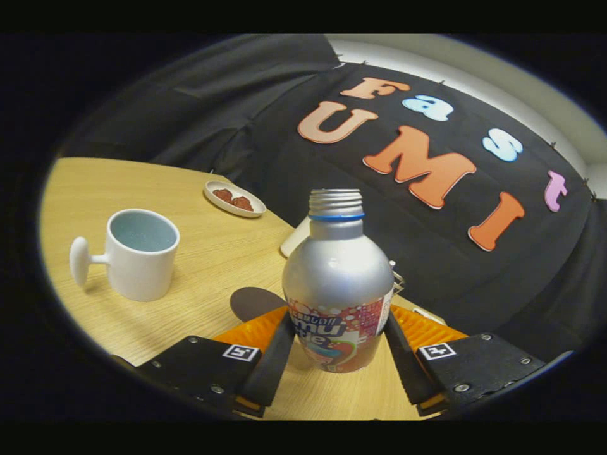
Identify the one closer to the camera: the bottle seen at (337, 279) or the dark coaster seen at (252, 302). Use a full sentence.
Between the bottle seen at (337, 279) and the dark coaster seen at (252, 302), the lens is nearest to the bottle.
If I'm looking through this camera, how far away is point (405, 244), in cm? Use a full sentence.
Point (405, 244) sits 76.7 cm from the camera.
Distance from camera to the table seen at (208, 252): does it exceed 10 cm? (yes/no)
yes
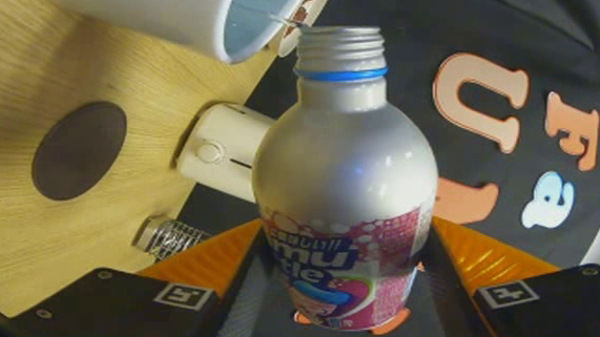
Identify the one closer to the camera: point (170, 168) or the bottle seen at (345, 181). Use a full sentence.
Between point (170, 168) and the bottle seen at (345, 181), the lens is nearest to the bottle seen at (345, 181).
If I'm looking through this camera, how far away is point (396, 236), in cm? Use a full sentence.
Point (396, 236) sits 10.7 cm from the camera.
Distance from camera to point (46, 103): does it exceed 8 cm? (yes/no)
yes
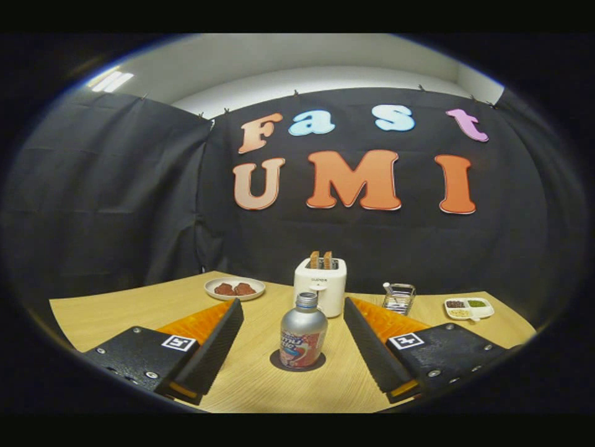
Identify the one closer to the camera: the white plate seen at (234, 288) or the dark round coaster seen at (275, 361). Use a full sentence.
Between the white plate seen at (234, 288) and the dark round coaster seen at (275, 361), the lens is nearest to the dark round coaster.
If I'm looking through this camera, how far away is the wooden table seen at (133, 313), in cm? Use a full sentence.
The wooden table seen at (133, 313) sits 37.6 cm from the camera.
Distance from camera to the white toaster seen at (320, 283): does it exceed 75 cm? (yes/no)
no
